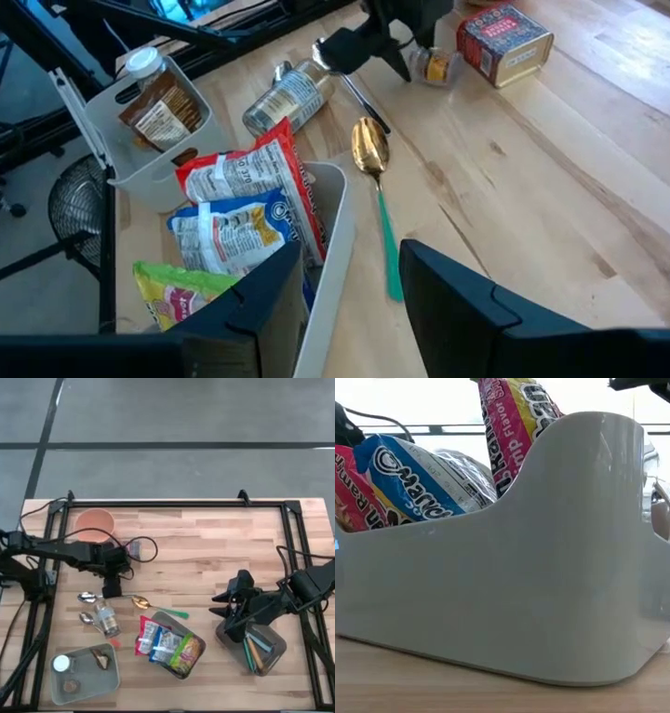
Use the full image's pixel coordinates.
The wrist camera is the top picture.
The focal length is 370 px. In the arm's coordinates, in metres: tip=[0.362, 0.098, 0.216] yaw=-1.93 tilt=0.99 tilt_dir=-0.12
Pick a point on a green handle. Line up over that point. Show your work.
Green handle: pixel (389, 251)
Going straight down, the gripper lands at: (431, 371)
Error right in the picture: about -0.022 m
Error up in the picture: about 0.105 m
Picture right, in the arm's axes = (cos(yaw), sin(yaw)) = (cos(-1.93), sin(-1.93)) = (-0.352, -0.936)
Picture up, in the arm's axes = (-sin(yaw), cos(yaw)) = (0.936, -0.352)
Move = error right * picture right + error up * picture up = -0.022 * (-0.352, -0.936) + 0.105 * (0.936, -0.352) = (0.106, -0.016) m
Target = tip + move = (0.362, 0.098) + (0.106, -0.016) = (0.468, 0.082) m
Distance to move = sqrt(0.106^2 + (-0.016)^2) = 0.107 m
Lined up before the move (within 0.02 m)? 0.107 >= 0.02, so no
